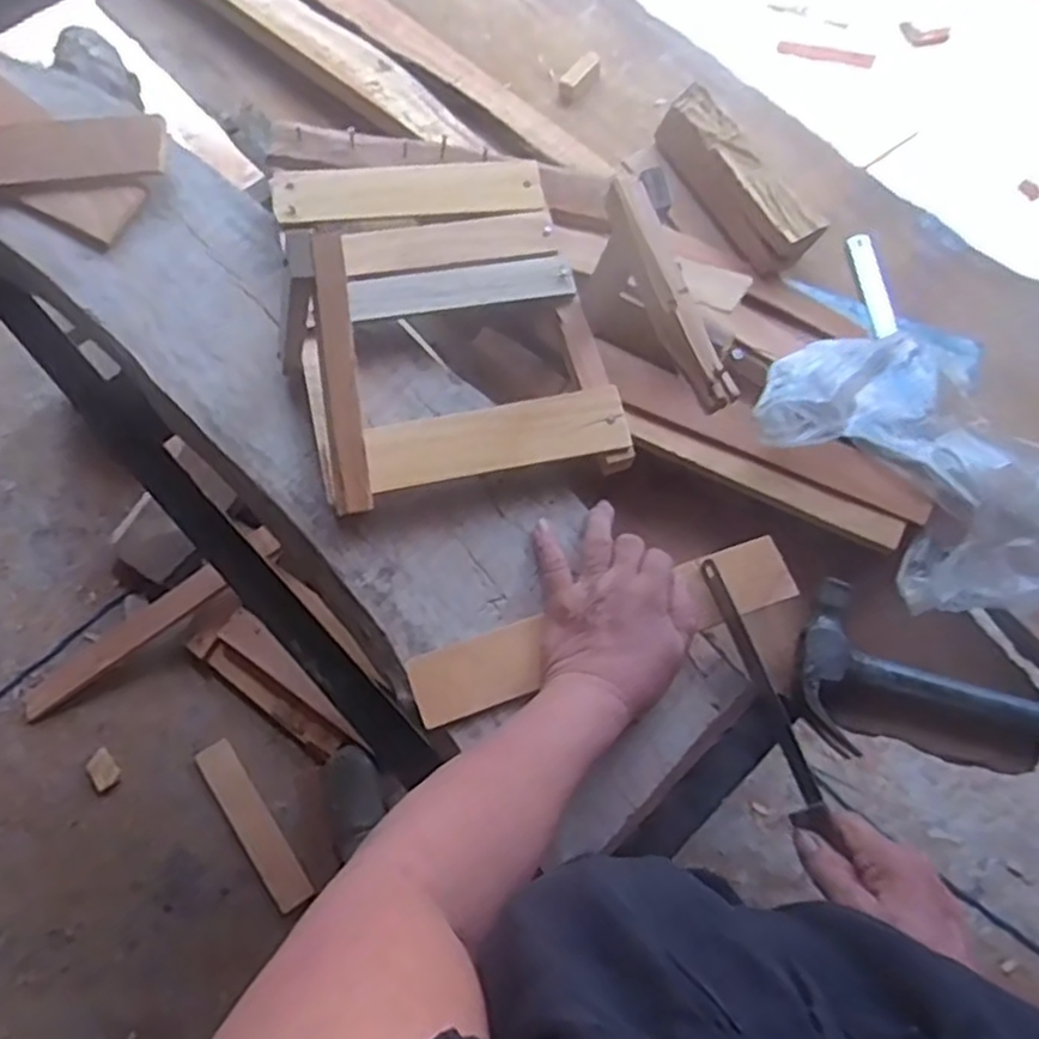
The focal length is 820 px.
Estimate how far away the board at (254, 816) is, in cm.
116.5
